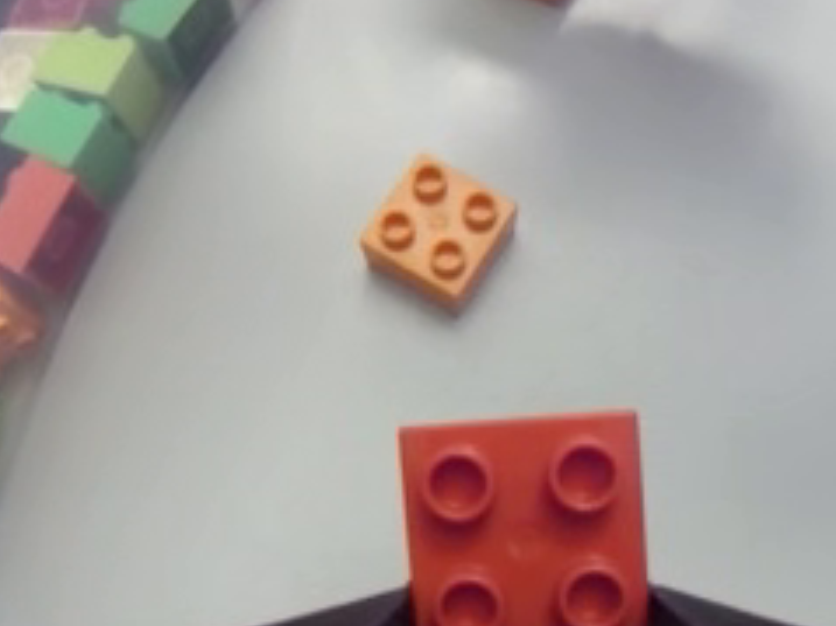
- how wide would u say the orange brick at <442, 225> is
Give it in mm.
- 31 mm
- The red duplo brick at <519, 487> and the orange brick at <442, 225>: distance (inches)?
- 4.6 in
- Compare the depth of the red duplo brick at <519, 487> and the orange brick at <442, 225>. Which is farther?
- the orange brick
